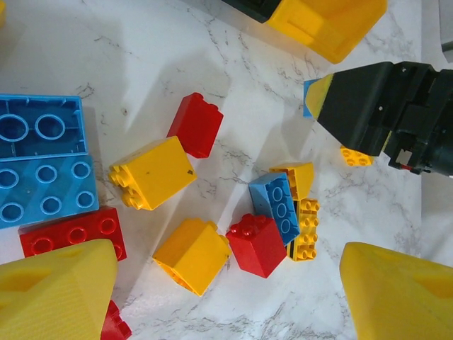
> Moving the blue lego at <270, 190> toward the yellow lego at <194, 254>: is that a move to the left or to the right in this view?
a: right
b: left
b
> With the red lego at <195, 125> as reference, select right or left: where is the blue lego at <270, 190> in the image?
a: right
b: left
a
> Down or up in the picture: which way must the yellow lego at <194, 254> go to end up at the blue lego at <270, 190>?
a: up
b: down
a
